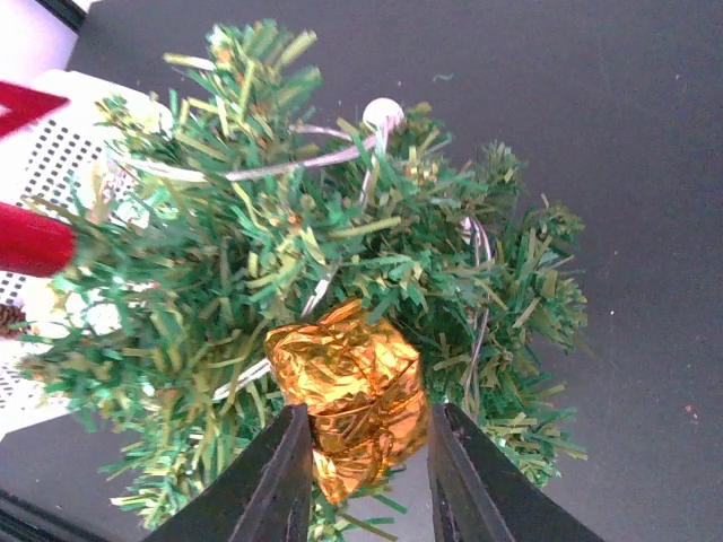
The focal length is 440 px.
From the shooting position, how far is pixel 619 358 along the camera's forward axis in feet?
0.978

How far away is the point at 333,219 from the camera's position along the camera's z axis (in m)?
0.114

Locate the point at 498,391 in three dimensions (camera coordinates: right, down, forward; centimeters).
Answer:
(4.4, 3.7, 13.6)

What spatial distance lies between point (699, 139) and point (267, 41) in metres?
0.335

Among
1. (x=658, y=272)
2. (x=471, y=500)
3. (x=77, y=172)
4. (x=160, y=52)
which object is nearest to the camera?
(x=471, y=500)

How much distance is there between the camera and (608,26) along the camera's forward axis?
36.8 centimetres

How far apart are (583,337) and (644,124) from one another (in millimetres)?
171

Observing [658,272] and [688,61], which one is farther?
[688,61]

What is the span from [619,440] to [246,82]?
0.306 metres

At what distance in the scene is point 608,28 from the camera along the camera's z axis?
1.205 feet

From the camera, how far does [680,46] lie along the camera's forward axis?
341 millimetres

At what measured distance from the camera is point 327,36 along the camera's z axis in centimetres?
49.0

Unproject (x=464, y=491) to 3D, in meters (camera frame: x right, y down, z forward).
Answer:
(0.016, 0.033, 0.065)

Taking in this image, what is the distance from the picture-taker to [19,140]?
50.1 cm

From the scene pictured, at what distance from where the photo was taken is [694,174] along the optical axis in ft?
1.023

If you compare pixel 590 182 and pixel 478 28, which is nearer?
pixel 590 182

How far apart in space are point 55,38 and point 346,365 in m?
0.908

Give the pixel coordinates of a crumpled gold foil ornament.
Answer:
(353,390)
